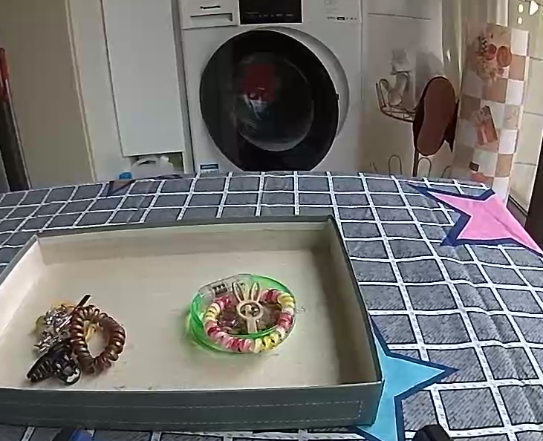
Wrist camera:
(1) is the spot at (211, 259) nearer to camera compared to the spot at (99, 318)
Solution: nope
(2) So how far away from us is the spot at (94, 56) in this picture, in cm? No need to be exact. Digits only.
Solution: 137
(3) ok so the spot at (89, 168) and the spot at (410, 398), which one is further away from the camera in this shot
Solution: spot at (89, 168)
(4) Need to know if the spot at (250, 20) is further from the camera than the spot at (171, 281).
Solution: yep
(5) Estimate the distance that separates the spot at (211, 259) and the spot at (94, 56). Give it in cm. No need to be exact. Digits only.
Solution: 124
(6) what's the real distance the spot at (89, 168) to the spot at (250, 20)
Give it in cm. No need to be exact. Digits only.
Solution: 69
